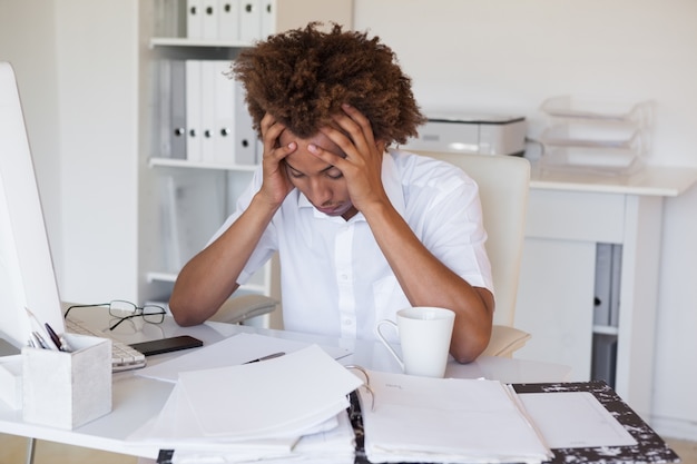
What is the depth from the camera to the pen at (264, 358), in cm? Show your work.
Edge pixels: (244, 363), (285, 352)
Physical span across the view ≈ 6.2 cm
Apparent span = √((285 − 244)² + (363 − 352)²) = 42 px
Focal length ≈ 980 px
Distance = focal length × physical span ÷ apparent span = 980 × 6.2 ÷ 42 = 144.7 cm
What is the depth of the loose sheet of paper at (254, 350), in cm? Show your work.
Edge pixels: (139, 375), (346, 348)
Physical span across the view ≈ 31.3 cm
Apparent span = √((346 − 139)² + (375 − 348)²) = 209 px
Distance = focal length × physical span ÷ apparent span = 980 × 31.3 ÷ 209 = 146.8 cm
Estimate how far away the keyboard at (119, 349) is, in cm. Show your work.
Edge pixels: (66, 327), (145, 365)
Physical span across the view ≈ 12.7 cm
Apparent span = √((145 − 66)² + (365 − 327)²) = 88 px
Distance = focal length × physical span ÷ apparent span = 980 × 12.7 ÷ 88 = 141.4 cm
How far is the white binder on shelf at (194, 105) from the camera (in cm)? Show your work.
Edge pixels: (193, 60), (193, 161)
Physical span across the view ≈ 31.0 cm
Apparent span = 161 − 60 = 101 px
Distance = focal length × physical span ÷ apparent span = 980 × 31.0 ÷ 101 = 300.8 cm
